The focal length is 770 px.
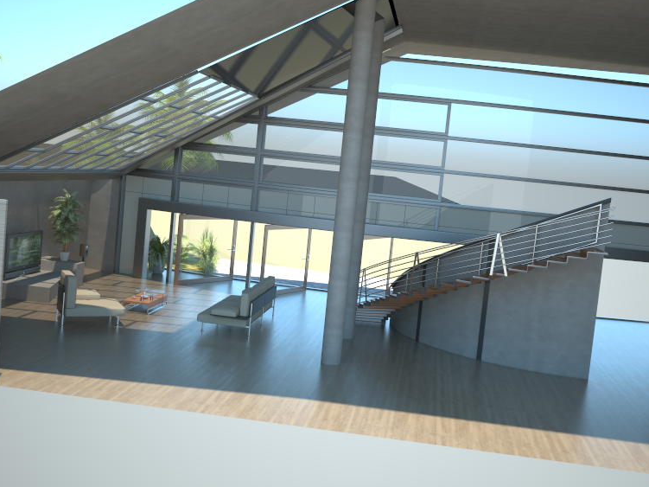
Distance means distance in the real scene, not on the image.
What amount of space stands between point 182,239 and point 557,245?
34.9 ft

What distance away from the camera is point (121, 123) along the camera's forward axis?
16065 millimetres

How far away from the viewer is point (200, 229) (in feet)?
71.8

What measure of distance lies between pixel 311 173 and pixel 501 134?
5174 millimetres

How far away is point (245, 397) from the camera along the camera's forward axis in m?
12.1

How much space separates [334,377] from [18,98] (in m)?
6.94

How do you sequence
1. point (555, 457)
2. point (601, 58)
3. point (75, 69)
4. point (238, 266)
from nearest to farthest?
point (555, 457)
point (75, 69)
point (601, 58)
point (238, 266)

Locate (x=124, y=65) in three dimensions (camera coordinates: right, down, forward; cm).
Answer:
(-321, -286, 1236)

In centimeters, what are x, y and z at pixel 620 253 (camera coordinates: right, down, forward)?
(792, 28, 2020)

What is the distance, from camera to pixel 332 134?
2049cm

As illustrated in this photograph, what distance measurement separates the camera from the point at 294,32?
1434 cm

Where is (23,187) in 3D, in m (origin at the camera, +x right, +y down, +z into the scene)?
(-7.34, -1.38, 19.01)

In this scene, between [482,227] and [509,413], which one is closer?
[509,413]

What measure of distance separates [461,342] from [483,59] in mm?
9112

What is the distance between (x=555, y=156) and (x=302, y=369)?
33.1 ft

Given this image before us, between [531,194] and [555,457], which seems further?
[531,194]

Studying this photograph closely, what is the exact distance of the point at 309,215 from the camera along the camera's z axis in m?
20.8

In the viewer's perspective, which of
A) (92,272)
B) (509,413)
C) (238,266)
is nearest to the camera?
(509,413)

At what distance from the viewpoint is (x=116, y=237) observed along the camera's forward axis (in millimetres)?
22471

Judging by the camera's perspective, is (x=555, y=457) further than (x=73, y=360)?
No

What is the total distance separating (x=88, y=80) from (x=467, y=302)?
28.3ft

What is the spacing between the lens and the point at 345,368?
1439 centimetres

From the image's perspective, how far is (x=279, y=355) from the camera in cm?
1484
